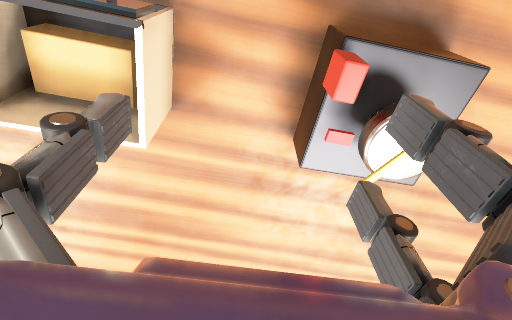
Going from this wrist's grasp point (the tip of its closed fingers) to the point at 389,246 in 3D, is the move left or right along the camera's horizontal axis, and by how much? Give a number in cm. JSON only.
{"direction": "right", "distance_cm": 6.0}

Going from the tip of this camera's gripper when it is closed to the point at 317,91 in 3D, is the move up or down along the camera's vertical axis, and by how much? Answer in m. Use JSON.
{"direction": "up", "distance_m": 0.053}

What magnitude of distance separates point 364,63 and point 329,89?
3.1cm

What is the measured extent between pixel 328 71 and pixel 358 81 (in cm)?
3.3

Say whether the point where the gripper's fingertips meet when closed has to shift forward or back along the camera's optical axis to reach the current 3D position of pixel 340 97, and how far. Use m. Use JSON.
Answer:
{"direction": "forward", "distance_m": 0.055}

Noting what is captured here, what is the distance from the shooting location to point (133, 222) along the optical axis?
0.414 m

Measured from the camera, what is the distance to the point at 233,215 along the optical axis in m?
0.407

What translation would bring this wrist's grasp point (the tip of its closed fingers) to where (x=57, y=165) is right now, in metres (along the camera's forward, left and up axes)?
(-0.060, 0.063, -0.014)

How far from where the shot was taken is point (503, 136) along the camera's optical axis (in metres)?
0.335

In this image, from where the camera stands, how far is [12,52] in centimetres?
24.9

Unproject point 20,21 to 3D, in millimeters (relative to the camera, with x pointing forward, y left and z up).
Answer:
(253, 215, 127)

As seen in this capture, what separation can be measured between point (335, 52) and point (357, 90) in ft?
0.120

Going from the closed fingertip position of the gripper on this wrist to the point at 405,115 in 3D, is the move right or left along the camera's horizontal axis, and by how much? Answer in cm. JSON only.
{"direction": "right", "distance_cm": 6.9}

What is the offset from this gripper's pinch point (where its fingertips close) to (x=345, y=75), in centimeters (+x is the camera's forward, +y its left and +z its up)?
(4.6, -6.2, 4.6)

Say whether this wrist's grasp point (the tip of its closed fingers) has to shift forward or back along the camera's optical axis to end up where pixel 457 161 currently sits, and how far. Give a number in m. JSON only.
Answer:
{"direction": "back", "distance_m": 0.050}

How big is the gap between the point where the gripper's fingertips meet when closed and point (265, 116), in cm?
17.6

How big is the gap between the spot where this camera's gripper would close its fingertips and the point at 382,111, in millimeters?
124

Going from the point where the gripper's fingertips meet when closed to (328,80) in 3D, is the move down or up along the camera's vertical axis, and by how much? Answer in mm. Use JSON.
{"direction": "up", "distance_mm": 50}

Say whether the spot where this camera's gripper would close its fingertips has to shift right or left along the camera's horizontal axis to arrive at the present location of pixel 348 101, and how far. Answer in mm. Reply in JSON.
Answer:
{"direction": "right", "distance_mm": 68}

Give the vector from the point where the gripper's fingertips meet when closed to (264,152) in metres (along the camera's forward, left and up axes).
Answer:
(0.199, -0.010, -0.003)
